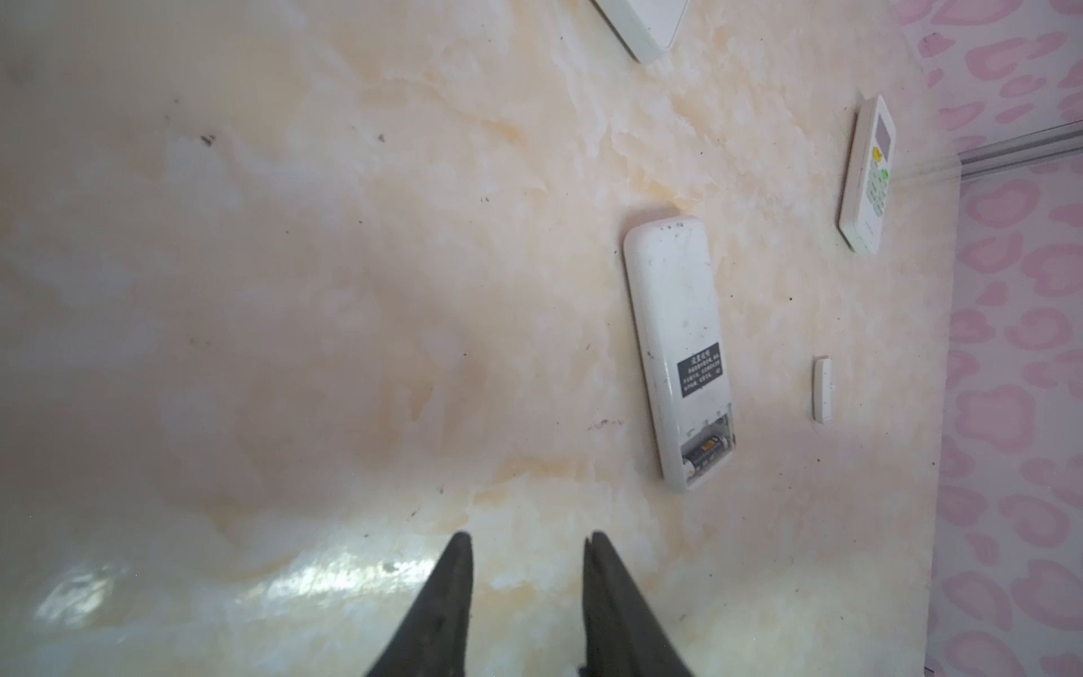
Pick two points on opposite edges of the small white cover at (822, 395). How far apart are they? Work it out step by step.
Physical size ≈ 5.1 cm
Edge pixels: (822, 356), (822, 422)
Apparent size = 422 - 356 = 66 px
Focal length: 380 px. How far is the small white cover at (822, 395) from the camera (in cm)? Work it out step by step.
Depth = focal length * physical size / apparent size = 380 * 5.1 / 66 = 29.4 cm
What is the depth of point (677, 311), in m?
0.186
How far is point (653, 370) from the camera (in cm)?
18.7
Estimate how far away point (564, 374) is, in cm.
17.1
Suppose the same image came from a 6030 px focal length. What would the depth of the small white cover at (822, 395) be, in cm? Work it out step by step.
Depth = focal length * physical size / apparent size = 6030 * 5.1 / 66 = 466.0 cm
